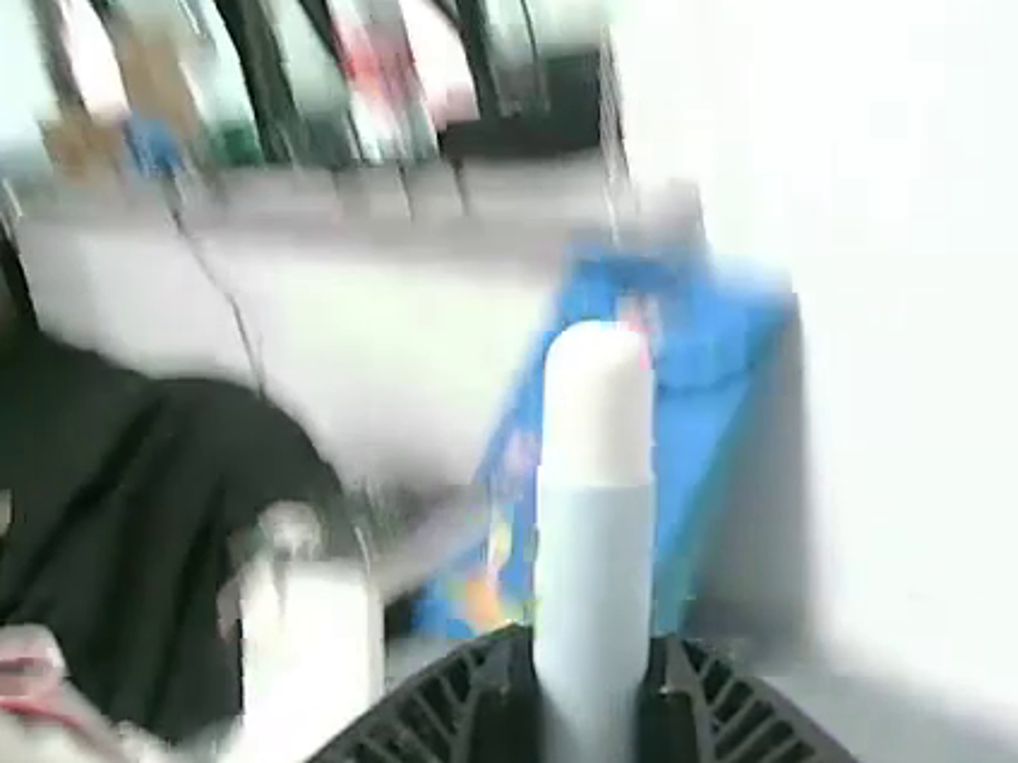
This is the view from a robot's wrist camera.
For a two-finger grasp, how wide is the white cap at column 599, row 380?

1.2 cm

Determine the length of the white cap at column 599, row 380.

1.8 cm

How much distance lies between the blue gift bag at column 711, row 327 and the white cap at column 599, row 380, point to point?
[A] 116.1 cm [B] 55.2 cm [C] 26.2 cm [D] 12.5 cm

B

